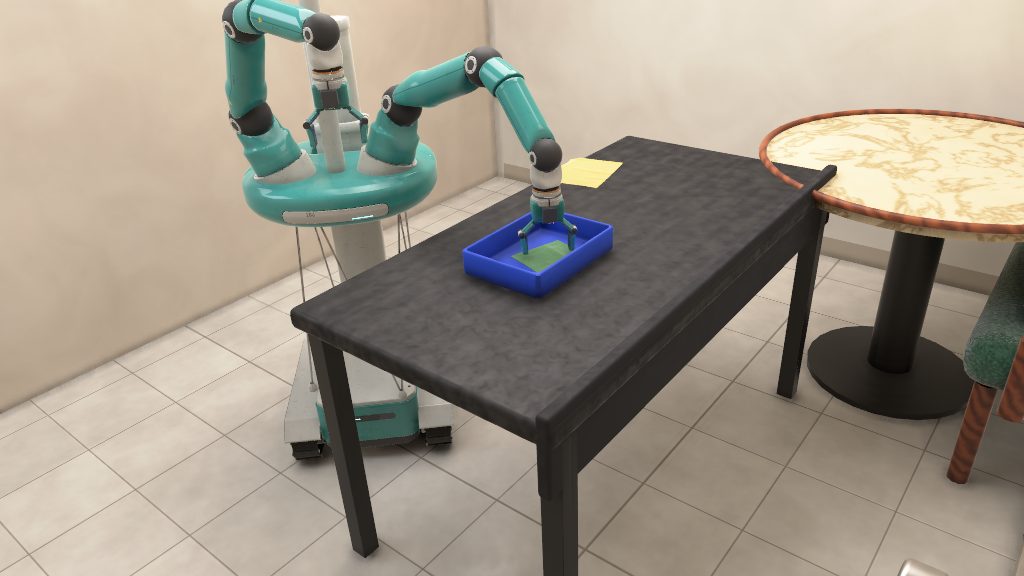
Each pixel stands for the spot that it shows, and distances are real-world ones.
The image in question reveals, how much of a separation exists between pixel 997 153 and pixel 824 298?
917mm

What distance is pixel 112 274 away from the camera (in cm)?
277.2

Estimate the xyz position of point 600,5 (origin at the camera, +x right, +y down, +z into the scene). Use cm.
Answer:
(41.5, -132.5, 353.2)

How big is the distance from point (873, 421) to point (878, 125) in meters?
0.98

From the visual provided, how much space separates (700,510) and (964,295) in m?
1.68

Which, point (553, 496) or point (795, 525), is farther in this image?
point (795, 525)

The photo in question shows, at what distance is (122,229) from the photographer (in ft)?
9.04

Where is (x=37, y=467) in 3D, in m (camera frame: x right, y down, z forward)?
(-1.478, 0.559, 2.345)

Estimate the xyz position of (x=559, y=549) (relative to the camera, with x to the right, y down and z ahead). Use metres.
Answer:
(0.088, 0.485, 1.395)

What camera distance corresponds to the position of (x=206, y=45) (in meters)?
2.81

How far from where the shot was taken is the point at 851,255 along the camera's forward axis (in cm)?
326.3

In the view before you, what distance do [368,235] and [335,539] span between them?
0.90 m

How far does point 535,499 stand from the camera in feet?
6.98

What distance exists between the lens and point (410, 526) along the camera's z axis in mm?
2061

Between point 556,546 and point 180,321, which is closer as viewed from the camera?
point 556,546

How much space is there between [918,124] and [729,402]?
112.2cm

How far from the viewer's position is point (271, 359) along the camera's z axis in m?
2.82

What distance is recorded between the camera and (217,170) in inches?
117.66

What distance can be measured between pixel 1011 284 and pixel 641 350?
1.36m

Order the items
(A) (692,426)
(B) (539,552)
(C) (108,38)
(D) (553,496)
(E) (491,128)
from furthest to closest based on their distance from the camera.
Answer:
(E) (491,128), (C) (108,38), (A) (692,426), (B) (539,552), (D) (553,496)

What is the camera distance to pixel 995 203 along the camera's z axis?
6.319 ft

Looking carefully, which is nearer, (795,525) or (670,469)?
(795,525)

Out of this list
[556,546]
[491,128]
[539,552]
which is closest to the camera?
[556,546]
